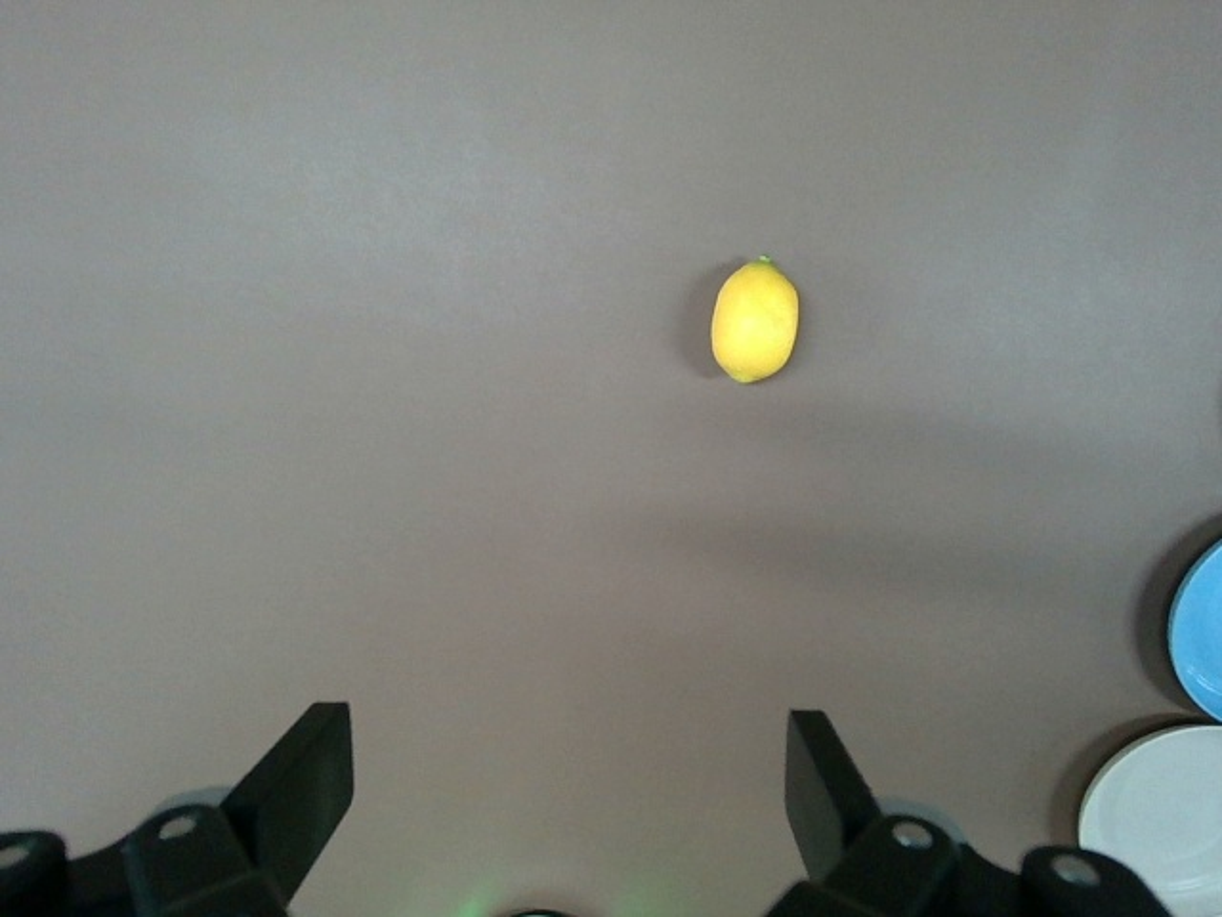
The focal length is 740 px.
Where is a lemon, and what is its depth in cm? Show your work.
Position in the image: (757, 300)
Edge pixels: (754, 262), (754, 381)
Apparent size = 381 - 262 = 119 px
Real size ≈ 8.5 cm
Depth = focal length * real size / apparent size = 740 * 8.5 / 119 = 52.9 cm
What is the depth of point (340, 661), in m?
0.659
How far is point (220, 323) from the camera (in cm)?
59.5
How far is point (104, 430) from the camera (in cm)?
61.7
